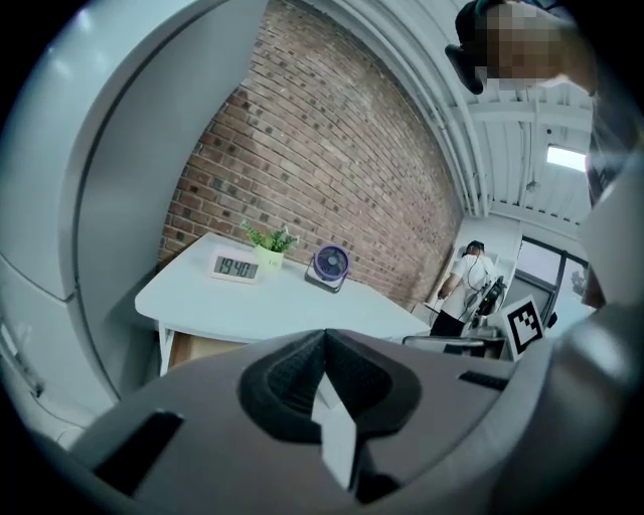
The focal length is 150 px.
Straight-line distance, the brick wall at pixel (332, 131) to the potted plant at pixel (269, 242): 0.739 m.
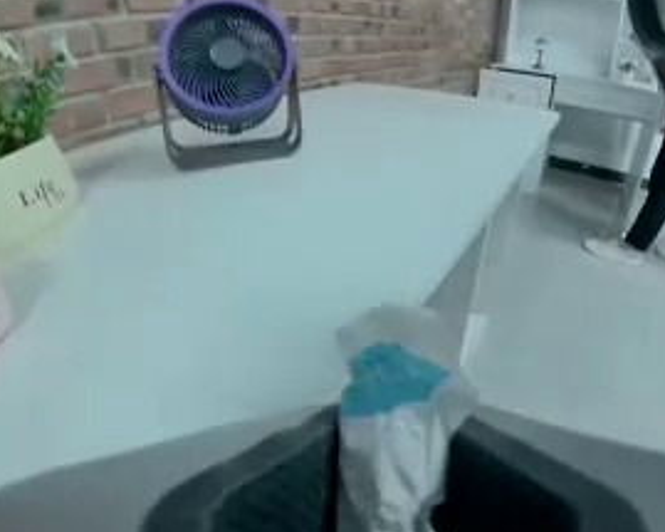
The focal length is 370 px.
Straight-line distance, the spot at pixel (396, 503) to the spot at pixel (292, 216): 0.268 m.
